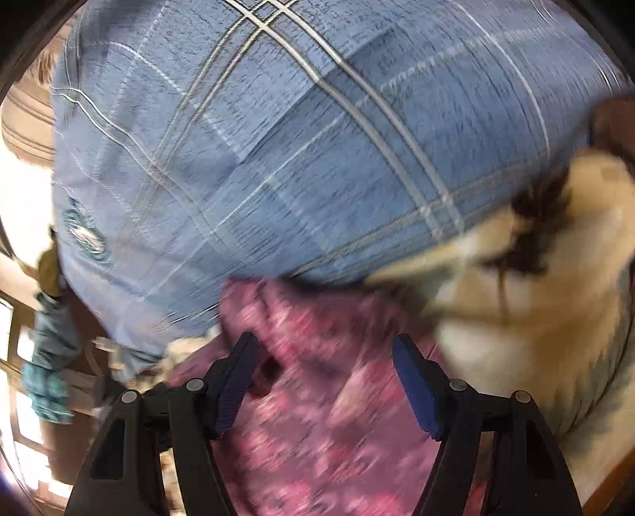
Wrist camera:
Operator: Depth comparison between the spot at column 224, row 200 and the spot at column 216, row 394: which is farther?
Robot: the spot at column 224, row 200
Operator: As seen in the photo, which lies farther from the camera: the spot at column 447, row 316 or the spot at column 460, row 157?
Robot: the spot at column 447, row 316
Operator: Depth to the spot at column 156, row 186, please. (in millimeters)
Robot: ~189mm
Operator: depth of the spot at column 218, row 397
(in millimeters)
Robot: ~70mm
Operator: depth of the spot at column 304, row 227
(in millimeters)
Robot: ~186mm
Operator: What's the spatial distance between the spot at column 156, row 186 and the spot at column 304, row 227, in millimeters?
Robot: ~158mm
